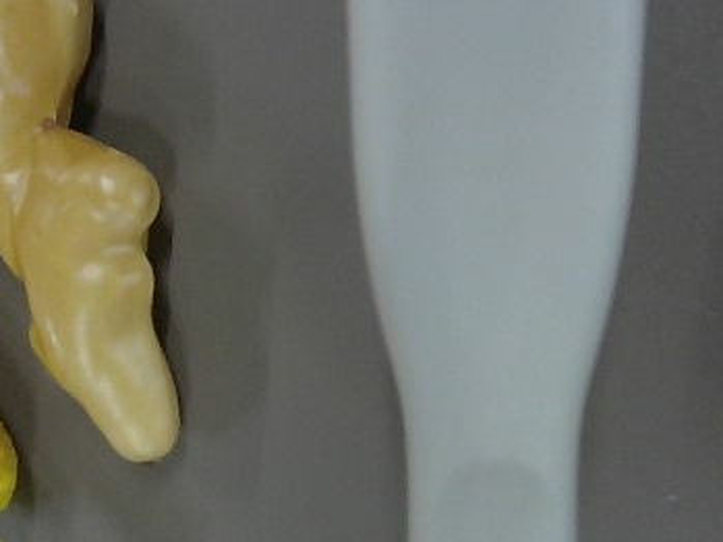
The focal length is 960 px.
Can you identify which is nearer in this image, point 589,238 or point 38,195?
point 589,238

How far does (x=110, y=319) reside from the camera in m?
0.239

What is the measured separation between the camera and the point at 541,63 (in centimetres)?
13.7

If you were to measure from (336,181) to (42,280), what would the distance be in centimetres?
7.6

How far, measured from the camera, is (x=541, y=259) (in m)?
0.142

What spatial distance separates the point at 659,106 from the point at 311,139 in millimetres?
83

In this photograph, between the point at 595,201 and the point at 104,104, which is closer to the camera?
the point at 595,201

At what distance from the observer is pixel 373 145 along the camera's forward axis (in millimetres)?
146

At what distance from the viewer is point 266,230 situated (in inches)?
9.53

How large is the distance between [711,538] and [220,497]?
123mm

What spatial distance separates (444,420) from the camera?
0.490ft

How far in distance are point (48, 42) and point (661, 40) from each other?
5.75 inches

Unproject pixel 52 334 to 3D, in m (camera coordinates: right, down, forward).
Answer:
(-0.076, 0.016, 0.239)

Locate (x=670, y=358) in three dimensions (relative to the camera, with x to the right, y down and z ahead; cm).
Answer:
(6.7, 1.9, 20.7)

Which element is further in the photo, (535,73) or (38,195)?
(38,195)

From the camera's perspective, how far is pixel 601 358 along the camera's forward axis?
0.697ft

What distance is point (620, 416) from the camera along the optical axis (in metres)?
0.212

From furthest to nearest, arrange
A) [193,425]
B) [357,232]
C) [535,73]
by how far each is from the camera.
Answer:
[193,425]
[357,232]
[535,73]

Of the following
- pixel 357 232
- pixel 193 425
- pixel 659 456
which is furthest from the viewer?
pixel 193 425

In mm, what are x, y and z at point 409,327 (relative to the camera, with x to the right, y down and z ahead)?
(7, 9, 148)

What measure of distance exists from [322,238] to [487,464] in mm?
99

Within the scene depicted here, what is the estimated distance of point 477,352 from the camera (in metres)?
0.145

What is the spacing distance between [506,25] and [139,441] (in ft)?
0.506
